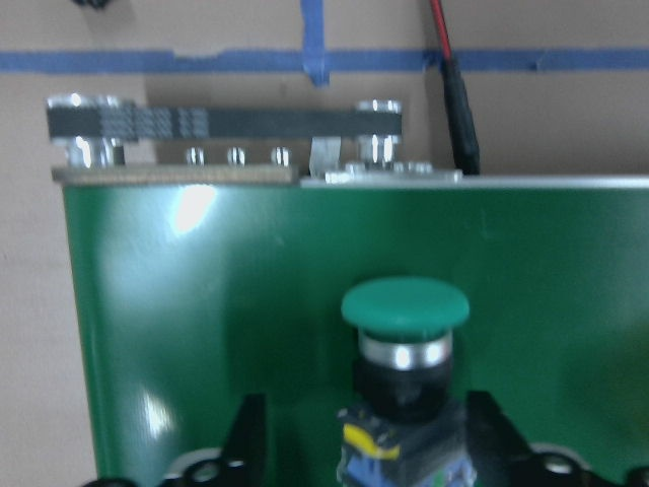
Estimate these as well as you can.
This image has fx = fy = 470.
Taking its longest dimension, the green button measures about 1.6 inches.
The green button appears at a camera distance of 5.8 inches.
